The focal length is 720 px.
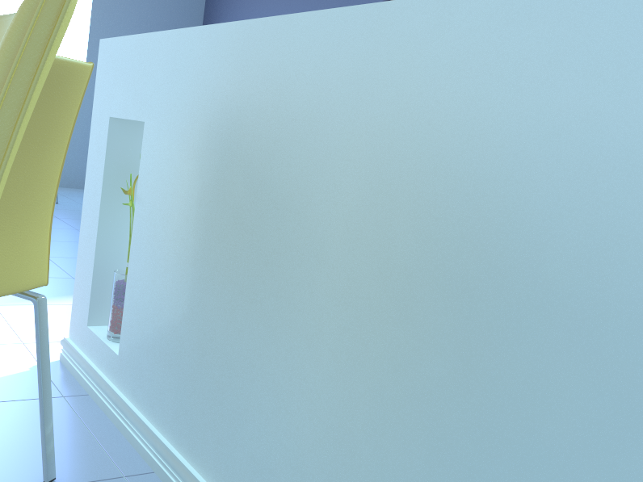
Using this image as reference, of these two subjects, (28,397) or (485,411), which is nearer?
(485,411)

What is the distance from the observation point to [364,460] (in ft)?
2.76

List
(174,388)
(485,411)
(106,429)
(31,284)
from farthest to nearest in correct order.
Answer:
(106,429) > (174,388) > (31,284) > (485,411)

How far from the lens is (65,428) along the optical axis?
1418 millimetres

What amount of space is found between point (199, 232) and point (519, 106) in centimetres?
68

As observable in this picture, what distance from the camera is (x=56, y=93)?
1033 millimetres

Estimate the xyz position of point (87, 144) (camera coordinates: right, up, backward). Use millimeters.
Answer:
(-1940, 797, -5900)

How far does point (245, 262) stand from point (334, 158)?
0.84 ft

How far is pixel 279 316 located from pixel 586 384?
19.0 inches

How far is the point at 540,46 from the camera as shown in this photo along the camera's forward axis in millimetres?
662

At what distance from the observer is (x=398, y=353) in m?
0.80

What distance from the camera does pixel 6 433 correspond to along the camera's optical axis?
4.45 ft

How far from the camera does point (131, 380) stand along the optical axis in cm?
144

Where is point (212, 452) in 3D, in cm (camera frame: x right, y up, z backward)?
(-17, -34, -115)

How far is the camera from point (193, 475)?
3.86 ft

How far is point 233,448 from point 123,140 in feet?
2.77

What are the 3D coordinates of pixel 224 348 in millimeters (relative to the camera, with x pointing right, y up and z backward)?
(-152, -169, -1127)

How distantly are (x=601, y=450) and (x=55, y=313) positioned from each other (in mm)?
1920

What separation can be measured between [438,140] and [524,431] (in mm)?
307

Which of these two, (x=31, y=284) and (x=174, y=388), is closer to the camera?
(x=31, y=284)

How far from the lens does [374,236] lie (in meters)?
0.84

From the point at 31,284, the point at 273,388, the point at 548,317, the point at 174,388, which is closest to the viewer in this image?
the point at 548,317
